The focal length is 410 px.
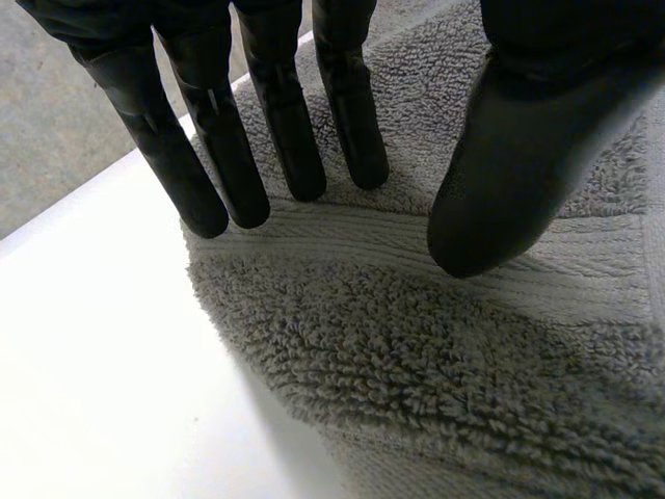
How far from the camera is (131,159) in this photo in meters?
0.558

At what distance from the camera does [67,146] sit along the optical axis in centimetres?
59.2

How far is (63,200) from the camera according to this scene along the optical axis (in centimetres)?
58.1

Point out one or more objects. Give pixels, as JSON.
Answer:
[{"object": "woven band", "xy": [344, 235]}]

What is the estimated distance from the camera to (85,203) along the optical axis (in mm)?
465

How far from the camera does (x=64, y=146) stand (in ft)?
1.938

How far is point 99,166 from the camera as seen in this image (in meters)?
0.620

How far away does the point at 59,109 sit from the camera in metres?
0.572

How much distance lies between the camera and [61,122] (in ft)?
1.897
